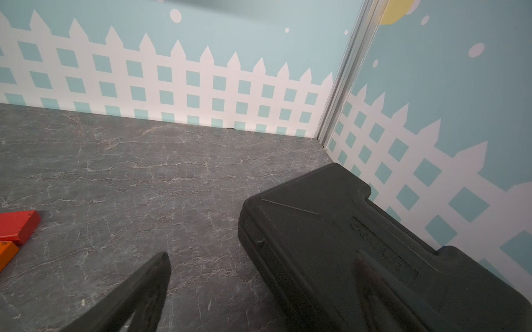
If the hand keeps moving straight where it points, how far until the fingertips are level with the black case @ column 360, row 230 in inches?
3.5 inches

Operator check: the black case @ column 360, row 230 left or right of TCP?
right

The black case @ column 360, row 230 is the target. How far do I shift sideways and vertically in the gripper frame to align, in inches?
right: 4.2 inches, down: 2.6 inches

